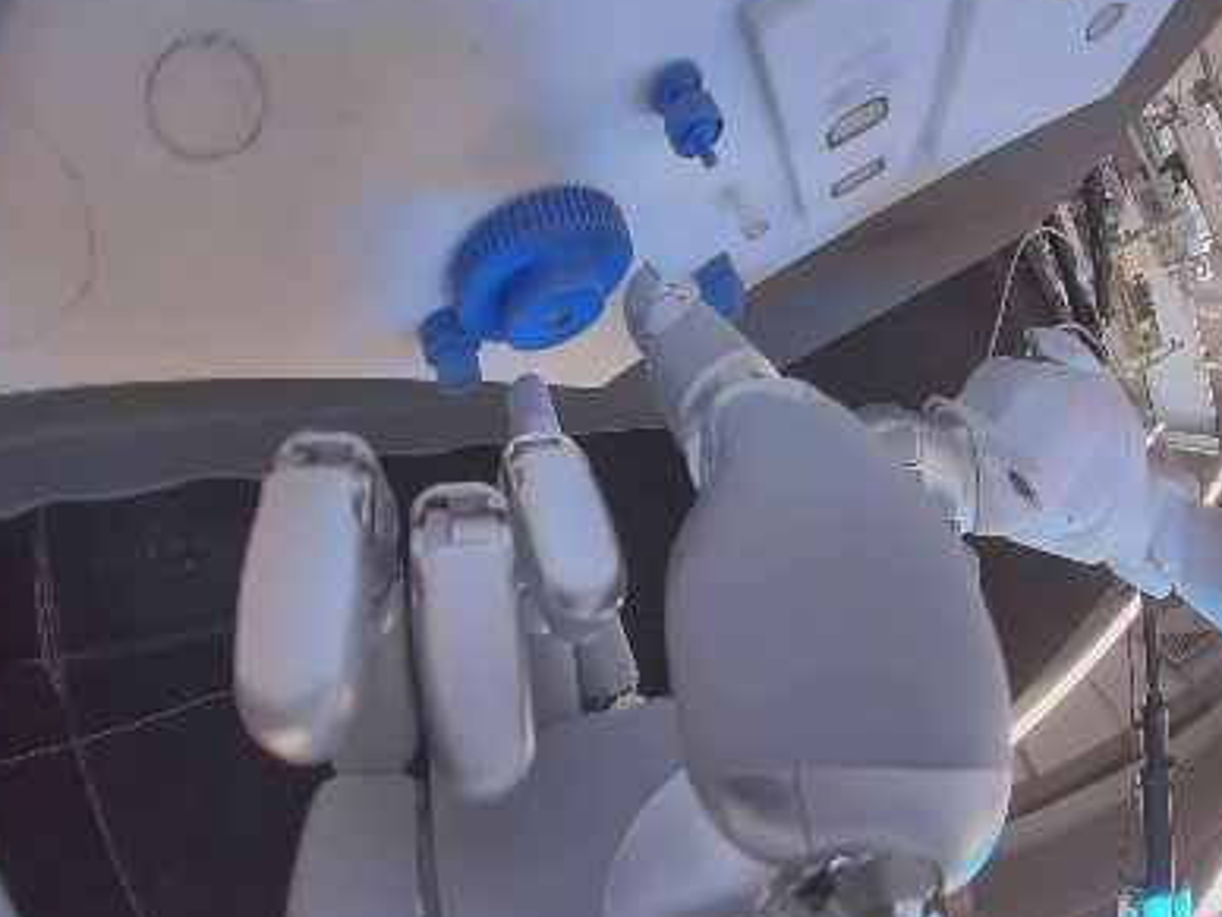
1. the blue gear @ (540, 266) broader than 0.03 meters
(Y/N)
Y
